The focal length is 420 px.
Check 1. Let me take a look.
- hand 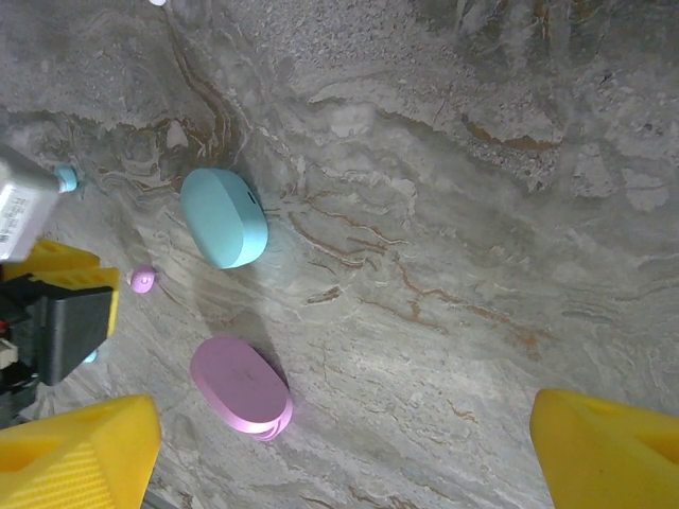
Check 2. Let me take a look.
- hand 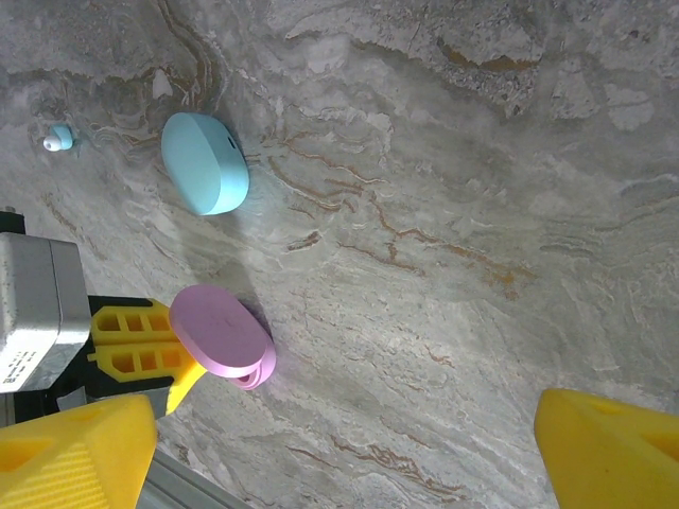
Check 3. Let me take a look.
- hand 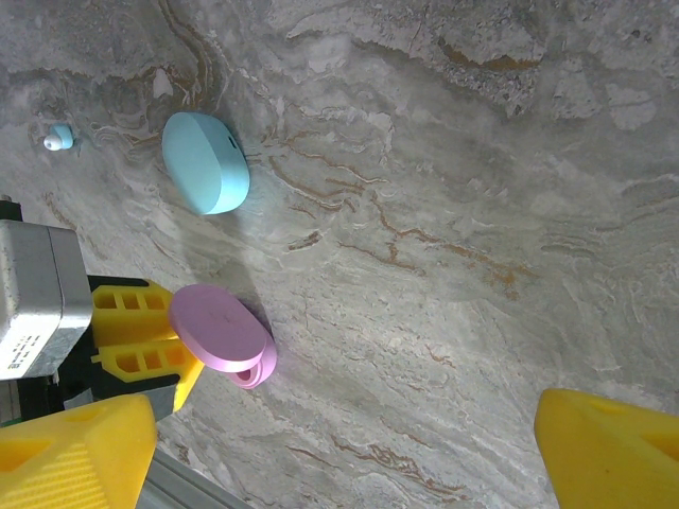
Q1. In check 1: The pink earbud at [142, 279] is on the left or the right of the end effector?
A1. Left

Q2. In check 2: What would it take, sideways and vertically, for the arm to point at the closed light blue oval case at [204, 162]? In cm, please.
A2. 7.2 cm to the left, then 2.3 cm up

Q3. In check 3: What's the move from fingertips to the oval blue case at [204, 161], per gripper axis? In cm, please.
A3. 7.2 cm to the left, then 2.4 cm up, then 14.9 cm forward

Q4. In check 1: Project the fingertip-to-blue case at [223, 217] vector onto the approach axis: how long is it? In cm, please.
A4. 14.1 cm

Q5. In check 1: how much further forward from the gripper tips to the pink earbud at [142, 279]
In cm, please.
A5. 19.2 cm

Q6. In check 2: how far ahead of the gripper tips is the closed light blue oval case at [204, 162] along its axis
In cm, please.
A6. 14.8 cm

